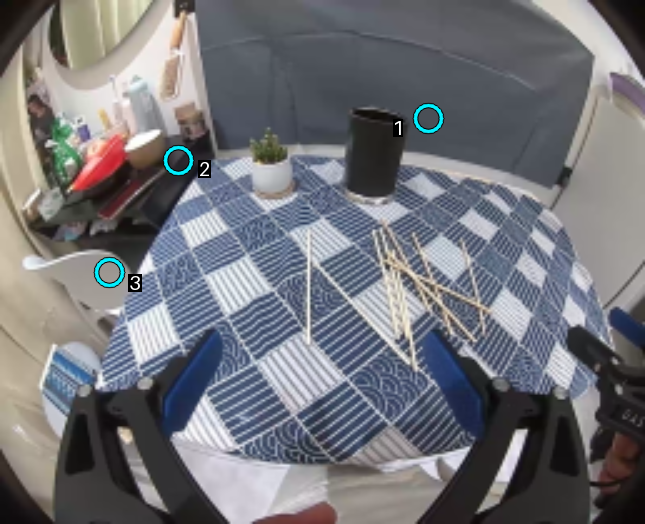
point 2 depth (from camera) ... 45 cm.
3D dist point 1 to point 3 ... 85 cm.
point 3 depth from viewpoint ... 40 cm.
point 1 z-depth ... 52 cm.
